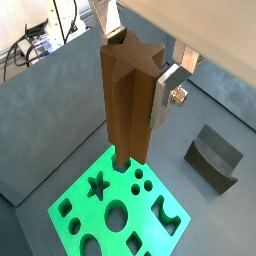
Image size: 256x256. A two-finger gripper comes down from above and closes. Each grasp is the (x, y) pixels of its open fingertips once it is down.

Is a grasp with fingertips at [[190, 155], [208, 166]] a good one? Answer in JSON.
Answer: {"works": false, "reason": "too_narrow"}

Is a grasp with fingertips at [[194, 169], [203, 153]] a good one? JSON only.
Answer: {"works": true}

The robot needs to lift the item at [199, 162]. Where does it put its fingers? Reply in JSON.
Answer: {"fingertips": [[209, 184], [215, 164]]}

